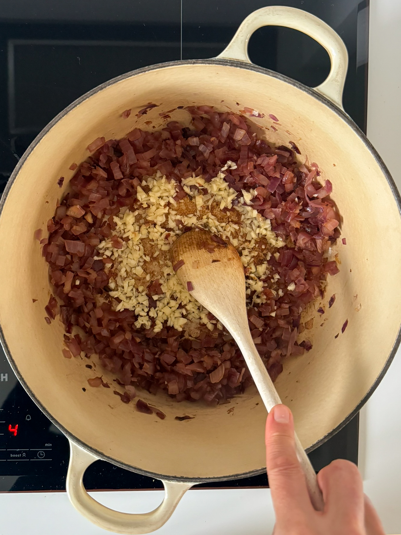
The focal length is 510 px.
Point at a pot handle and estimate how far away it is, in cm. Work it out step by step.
Position in the image: (305, 27)
Edges: (243, 21), (347, 65)
Apparent span = √((347 - 243)² + (65 - 21)²) = 113 px
True span ≈ 6.7 cm
Distance = focal length · true span / apparent span = 510 · 6.7 / 113 = 30.2 cm
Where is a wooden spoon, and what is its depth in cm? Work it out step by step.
Position in the image: (230, 308)
Edges: (189, 231), (322, 509)
Apparent span = √((322 - 189)² + (509 - 231)²) = 308 px
True span ≈ 22.6 cm
Distance = focal length · true span / apparent span = 510 · 22.6 / 308 = 37.4 cm
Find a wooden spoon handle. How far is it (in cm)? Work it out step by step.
Position in the image: (276, 400)
Edges: (237, 331), (322, 509)
Apparent span = √((322 - 237)² + (509 - 331)²) = 197 px
True span ≈ 12.5 cm
Distance = focal length · true span / apparent span = 510 · 12.5 / 197 = 32.4 cm
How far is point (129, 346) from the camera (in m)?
0.388
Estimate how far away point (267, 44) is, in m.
0.375
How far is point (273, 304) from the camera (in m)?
0.399
